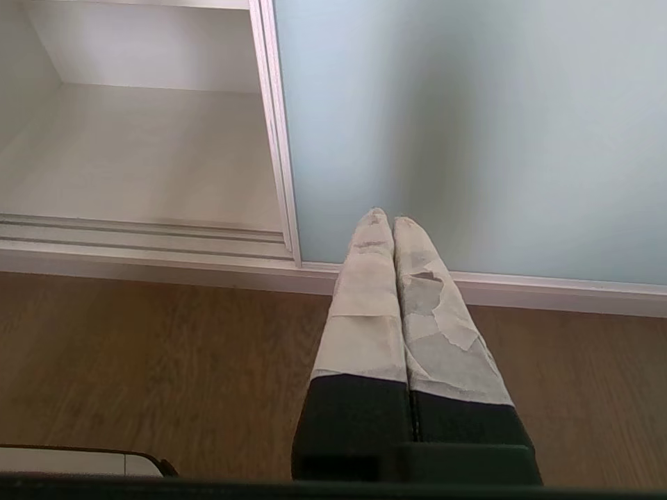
Quick one: pixel (453, 27) or the wood-grain floor at (109, 361), which is farther out from the camera?
wood-grain floor at (109, 361)
Who's farther from the camera here, pixel (158, 120) or pixel (201, 471)?
pixel (158, 120)
how far is it pixel (201, 471) to the wood-grain floor at (109, 361)
Report lengths in millimeters. Leave out the unit.
279
Given pixel (23, 284) and pixel (25, 75), return the one closer to the camera.
pixel (23, 284)
Give me the range from the camera to pixel (129, 33). Report lengths in millimeters. Leave out the unit.
1150
Is pixel (176, 73) out past 2000mm from the camera?
No.
